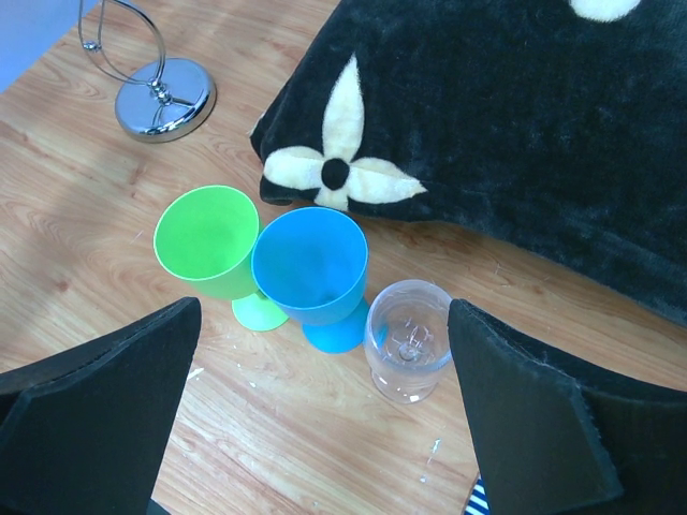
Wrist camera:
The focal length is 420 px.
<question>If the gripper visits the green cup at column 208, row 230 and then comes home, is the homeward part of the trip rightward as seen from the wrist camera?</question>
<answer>yes</answer>
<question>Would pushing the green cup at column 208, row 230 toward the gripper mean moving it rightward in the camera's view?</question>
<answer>yes</answer>
